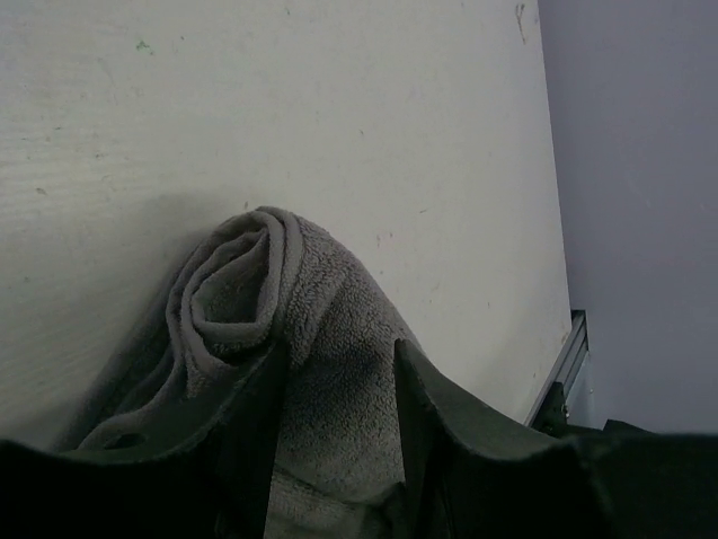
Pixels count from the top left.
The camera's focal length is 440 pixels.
**If I'm looking through this camera, how far away is pixel (19, 348)?**
12.9 cm

**What's the range from the camera to pixel (313, 453)?**
15.2 cm

**how far away is pixel (422, 107) from the camera in this shot**
32.5 cm

**farther from camera: pixel (257, 389) than pixel (700, 423)? (yes/no)**
No

**What is the distance between the camera and pixel (127, 274)?**
15.4 cm

